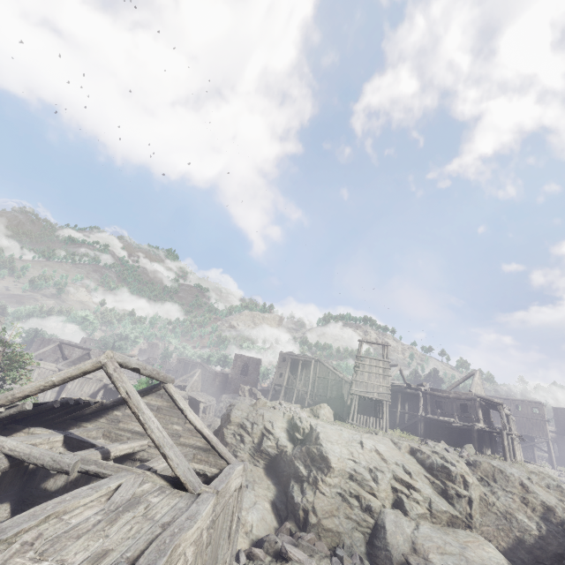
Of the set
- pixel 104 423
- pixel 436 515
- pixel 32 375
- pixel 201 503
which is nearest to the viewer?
pixel 201 503

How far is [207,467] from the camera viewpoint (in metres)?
12.2

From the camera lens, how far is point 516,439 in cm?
3166

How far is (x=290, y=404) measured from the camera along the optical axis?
91.6 ft

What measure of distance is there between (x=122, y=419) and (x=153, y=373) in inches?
123

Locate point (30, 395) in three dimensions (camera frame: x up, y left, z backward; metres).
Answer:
(-3.71, 8.32, -9.32)

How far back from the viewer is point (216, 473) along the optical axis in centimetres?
1212

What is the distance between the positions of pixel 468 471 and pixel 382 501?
6.56 meters

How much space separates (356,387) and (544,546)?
15.0 meters

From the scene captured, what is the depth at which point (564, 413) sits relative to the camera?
60281 millimetres

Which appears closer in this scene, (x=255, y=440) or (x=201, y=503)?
(x=201, y=503)

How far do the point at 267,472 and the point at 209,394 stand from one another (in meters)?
44.6

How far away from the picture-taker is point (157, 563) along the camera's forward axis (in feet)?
15.1

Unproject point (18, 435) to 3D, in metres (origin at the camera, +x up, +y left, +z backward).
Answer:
(-5.79, 9.99, -10.67)

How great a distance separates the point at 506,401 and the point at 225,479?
2495 inches

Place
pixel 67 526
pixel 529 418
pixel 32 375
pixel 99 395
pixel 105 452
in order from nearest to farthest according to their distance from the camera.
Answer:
pixel 67 526
pixel 105 452
pixel 99 395
pixel 32 375
pixel 529 418

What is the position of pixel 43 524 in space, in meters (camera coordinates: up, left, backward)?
(-4.44, 4.38, -5.18)

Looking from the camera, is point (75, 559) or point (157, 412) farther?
point (157, 412)

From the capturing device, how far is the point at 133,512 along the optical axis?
6.17m

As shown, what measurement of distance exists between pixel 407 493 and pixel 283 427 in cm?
895

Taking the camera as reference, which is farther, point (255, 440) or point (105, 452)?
point (255, 440)

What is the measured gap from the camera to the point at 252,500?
17.6 m

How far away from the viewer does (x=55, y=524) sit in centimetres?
526
